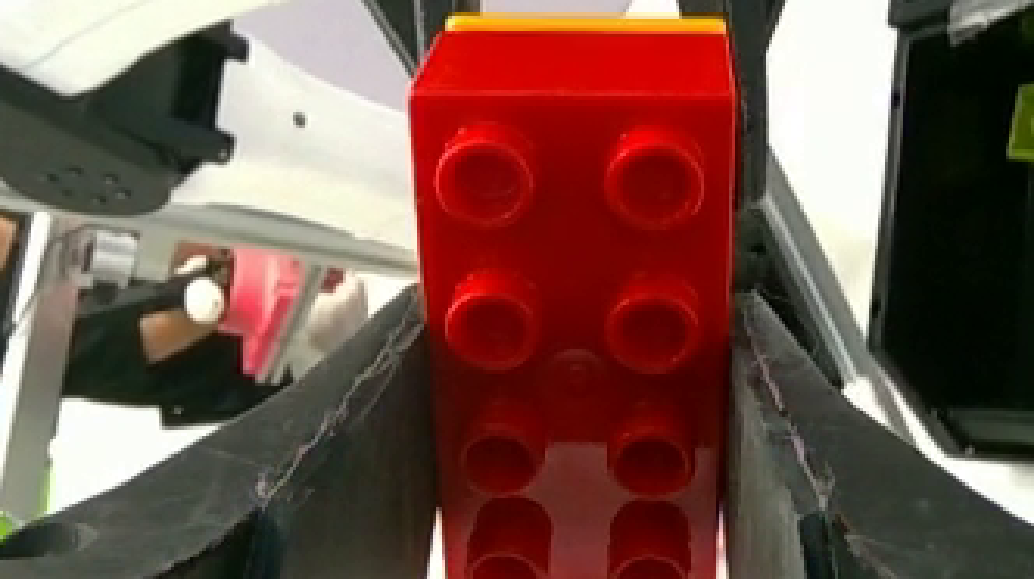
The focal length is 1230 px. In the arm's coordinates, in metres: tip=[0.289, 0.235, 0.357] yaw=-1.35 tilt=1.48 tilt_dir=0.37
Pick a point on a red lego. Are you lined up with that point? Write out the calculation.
Red lego: pixel (574, 144)
Going straight down, the gripper lands: right of the image
Error right in the image ~ 0.028 m, after correcting for the viewing angle (in raw pixels, the point is left of the landing spot)
Error up in the image ~ 0.004 m
Image right, in the arm's axes = (cos(yaw), sin(yaw)) = (cos(-1.35), sin(-1.35)) = (0.219, -0.976)
Image up, in the arm's axes = (-sin(yaw), cos(yaw)) = (0.976, 0.219)
Move = error right * image right + error up * image up = 0.028 * (0.219, -0.976) + 0.004 * (0.976, 0.219) = (0.010, -0.026) m
New position = tip + move = (0.289, 0.235) + (0.010, -0.026) = (0.299, 0.209) m
Length of the move = sqrt(0.010**2 + (-0.026)**2) = 0.028 m
Lined up (within 0.02 m)? 0.028 >= 0.02, so no
